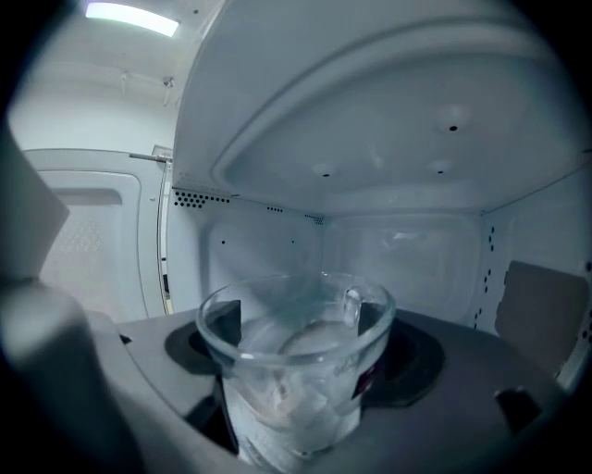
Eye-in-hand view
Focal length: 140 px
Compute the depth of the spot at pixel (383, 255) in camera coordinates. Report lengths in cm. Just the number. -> 22.1
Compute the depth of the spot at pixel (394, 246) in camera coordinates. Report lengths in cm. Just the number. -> 20.9
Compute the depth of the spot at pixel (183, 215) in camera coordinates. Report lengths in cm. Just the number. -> 11.7
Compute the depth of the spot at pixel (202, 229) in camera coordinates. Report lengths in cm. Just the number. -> 13.5
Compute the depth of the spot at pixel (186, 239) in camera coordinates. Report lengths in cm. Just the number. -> 12.1
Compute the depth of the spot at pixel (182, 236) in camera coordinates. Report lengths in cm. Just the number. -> 11.8
